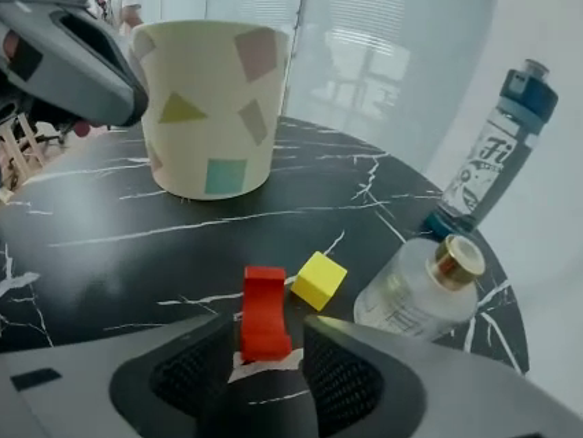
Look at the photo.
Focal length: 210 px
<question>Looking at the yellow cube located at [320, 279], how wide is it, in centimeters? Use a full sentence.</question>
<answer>The true width of the yellow cube located at [320, 279] is 3.1 cm.</answer>
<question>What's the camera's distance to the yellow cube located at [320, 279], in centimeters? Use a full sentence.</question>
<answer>The z-distance from the camera to the yellow cube located at [320, 279] is 15.4 cm.</answer>
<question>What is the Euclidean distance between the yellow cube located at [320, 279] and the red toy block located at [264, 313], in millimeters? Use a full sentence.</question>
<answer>Measured point to point, the yellow cube located at [320, 279] and the red toy block located at [264, 313] are 50 mm apart.</answer>
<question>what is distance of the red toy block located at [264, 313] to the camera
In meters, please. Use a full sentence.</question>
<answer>The camera sees the red toy block located at [264, 313] at a depth of 0.142 m.</answer>
